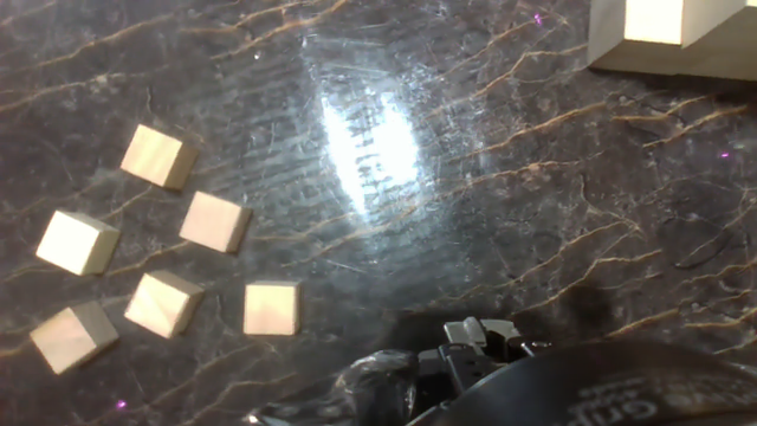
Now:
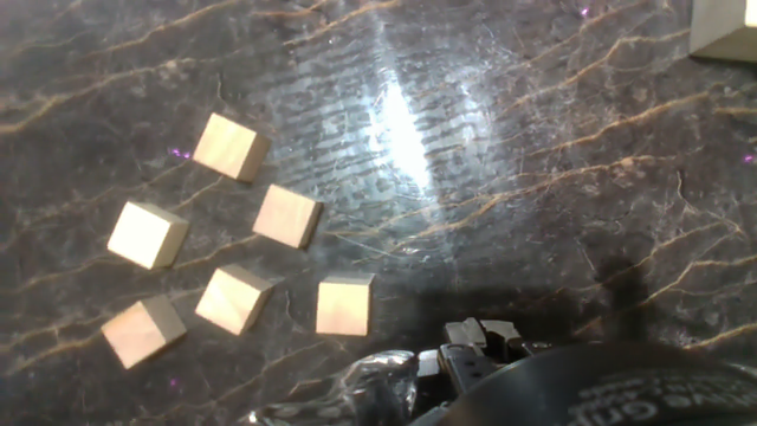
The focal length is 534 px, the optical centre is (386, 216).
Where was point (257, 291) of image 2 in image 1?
[185, 295]
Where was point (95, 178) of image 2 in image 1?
[26, 189]
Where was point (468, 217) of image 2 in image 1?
[391, 220]
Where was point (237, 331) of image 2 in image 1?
[166, 335]
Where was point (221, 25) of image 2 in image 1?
[151, 41]
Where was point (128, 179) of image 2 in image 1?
[59, 189]
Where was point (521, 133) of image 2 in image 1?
[437, 141]
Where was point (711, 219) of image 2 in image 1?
[612, 219]
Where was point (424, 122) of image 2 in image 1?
[347, 131]
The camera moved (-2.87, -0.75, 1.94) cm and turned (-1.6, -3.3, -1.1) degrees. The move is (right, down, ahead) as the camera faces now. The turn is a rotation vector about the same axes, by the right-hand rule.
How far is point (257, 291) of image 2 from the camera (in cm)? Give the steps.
In image 1: (185, 295)
Lens distortion: small
Without the rotation = (185, 295) rotated by (1.6, 3.3, 1.1) degrees = (219, 275)
Disparity in x = 219 − 257 = -38 px
Pixels from centre = 219 − 386 = -167 px
Depth = (focal length × move right − pixels from centre × move ahead) / disparity = (534 × (-2.87) − (-167) × 1.94) / (-38) = (-1532.58 − (-323.98)) / (-38) = -1208.6 / (-38) = 31.8 cm
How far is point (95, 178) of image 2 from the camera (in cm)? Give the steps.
In image 1: (26, 189)
Lens distortion: small
Without the rotation = (26, 189) rotated by (1.6, 3.3, 1.1) degrees = (69, 169)
Disparity in x = 69 − 95 = -26 px
Pixels from centre = 69 − 386 = -317 px
Depth = (focal length × move right − pixels from centre × move ahead) / disparity = (534 × (-2.87) − (-317) × 1.94) / (-26) = (-1532.58 − (-614.98)) / (-26) = -917.6 / (-26) = 35.3 cm
